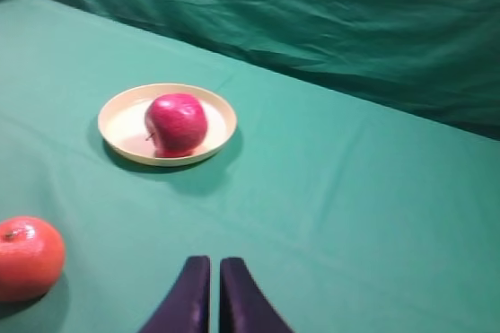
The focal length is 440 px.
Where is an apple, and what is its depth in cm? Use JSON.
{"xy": [18, 258], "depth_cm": 36.8}
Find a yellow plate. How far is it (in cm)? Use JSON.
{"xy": [121, 117], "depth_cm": 62.5}
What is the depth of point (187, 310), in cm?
8.8
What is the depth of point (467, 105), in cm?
66.8
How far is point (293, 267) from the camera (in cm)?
44.6
